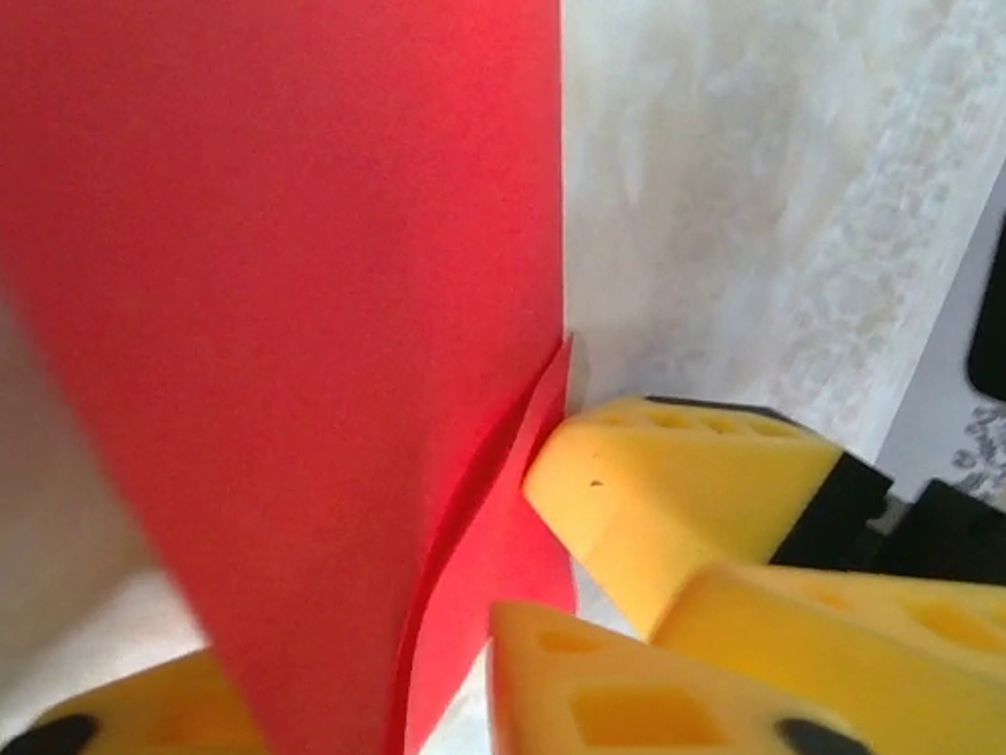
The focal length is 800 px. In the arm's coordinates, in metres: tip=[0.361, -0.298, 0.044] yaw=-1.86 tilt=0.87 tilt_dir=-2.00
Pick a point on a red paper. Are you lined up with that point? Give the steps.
Red paper: at (232, 103)
Going straight down, the gripper lands at: (307, 541)
Gap right in the image ≈ -0.002 m
Gap up in the image ≈ 0.058 m
Image right, in the arm's axes = (cos(yaw), sin(yaw)) = (cos(-1.86), sin(-1.86)) = (-0.285, -0.958)
Image up, in the arm's axes = (-sin(yaw), cos(yaw)) = (0.958, -0.285)
Move = gap right × image right + gap up × image up = -0.002 × (-0.285, -0.958) + 0.058 × (0.958, -0.285) = (0.056, -0.015) m
New position = tip + move = (0.361, -0.298) + (0.056, -0.015) = (0.417, -0.313) m
Length of the move = √(0.056² + (-0.015)²) = 0.058 m
Lined up (within 0.02 m)? 0.058 ≥ 0.02, so no
